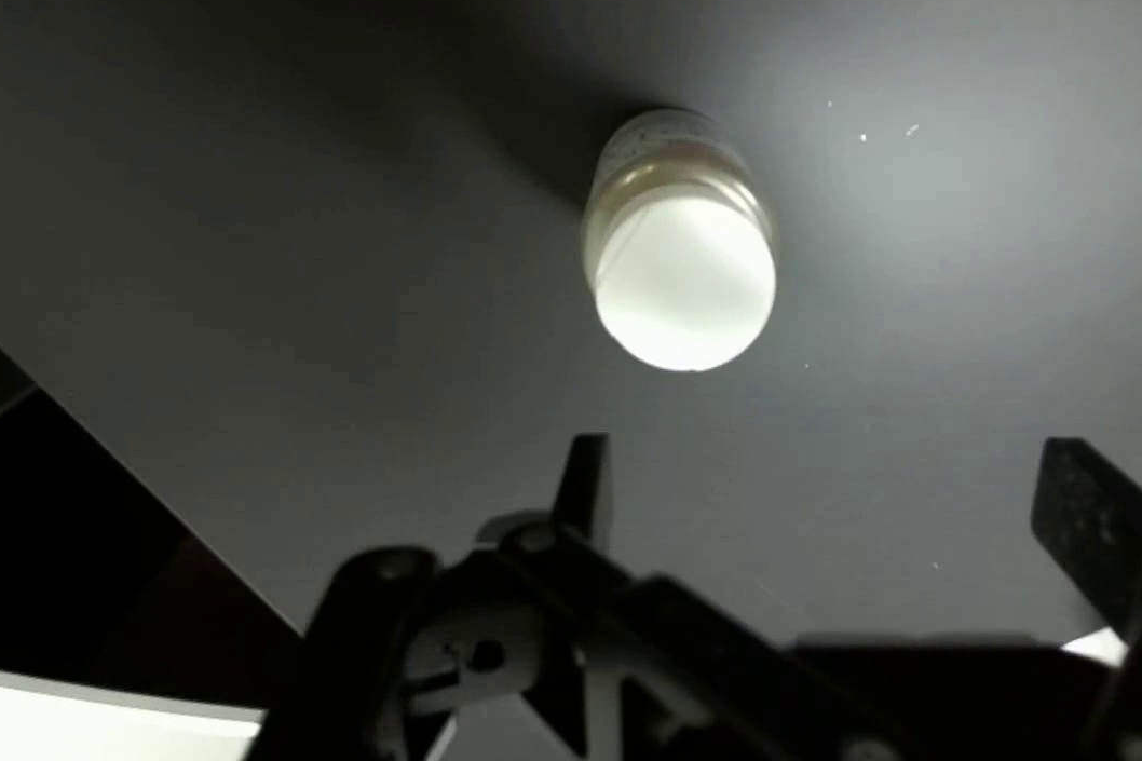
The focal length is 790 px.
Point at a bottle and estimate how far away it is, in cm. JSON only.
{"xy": [679, 260], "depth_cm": 17.2}
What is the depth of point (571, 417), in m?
0.31
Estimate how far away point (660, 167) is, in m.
0.19
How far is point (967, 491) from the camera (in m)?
0.33
